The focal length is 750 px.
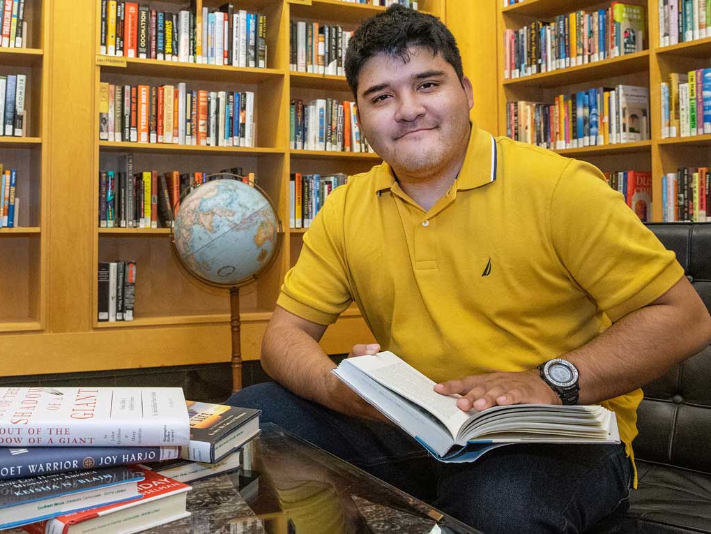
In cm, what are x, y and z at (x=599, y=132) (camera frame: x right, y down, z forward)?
(117, -64, 358)

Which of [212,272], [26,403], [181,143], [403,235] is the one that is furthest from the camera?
[181,143]

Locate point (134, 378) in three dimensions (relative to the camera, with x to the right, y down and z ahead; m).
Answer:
(-1.01, 0.51, 3.42)

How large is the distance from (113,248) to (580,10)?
2632 mm

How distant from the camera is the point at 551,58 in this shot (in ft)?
12.4

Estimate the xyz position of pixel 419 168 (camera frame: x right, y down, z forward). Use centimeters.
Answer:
(14, -21, 164)

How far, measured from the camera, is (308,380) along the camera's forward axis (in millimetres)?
1487

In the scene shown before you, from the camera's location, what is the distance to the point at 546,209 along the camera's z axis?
1.46 metres

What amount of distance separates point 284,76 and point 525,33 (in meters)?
1.29

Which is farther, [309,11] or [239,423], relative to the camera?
[309,11]

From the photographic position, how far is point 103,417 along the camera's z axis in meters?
1.00

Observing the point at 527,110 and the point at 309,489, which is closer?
the point at 309,489

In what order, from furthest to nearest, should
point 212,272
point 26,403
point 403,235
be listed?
point 212,272 → point 403,235 → point 26,403

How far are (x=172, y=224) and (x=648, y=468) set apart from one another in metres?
2.32

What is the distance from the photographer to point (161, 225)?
3577 millimetres

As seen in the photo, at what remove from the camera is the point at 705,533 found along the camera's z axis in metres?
1.24

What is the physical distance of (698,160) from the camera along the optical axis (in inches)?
137

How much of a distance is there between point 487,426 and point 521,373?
27cm

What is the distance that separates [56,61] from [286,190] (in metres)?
1.18

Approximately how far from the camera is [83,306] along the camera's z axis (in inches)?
131

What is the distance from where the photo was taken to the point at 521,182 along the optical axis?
1.52 metres

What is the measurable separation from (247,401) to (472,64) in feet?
9.89

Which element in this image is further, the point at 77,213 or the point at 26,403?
the point at 77,213
